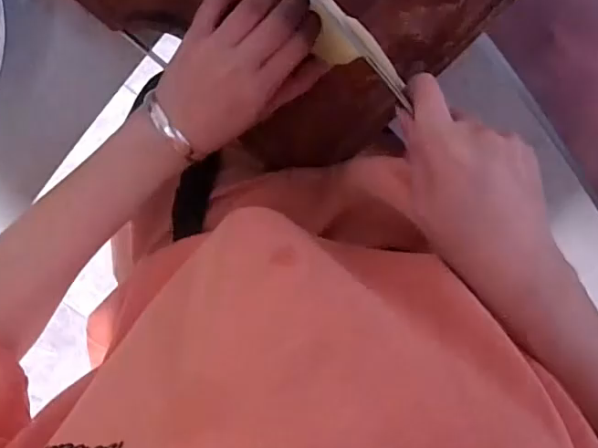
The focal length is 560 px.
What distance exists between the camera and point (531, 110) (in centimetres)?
44.9

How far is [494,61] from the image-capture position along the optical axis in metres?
0.435

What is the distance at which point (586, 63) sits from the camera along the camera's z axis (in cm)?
59.6

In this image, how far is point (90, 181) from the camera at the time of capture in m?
0.341

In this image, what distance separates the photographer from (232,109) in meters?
0.332

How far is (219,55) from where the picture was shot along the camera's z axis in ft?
1.026

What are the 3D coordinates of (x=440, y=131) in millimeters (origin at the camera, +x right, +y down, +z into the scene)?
(71, -45, 271)

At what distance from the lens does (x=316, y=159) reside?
40.5 centimetres

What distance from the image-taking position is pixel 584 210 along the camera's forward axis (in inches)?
19.21

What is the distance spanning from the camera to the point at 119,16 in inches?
13.68
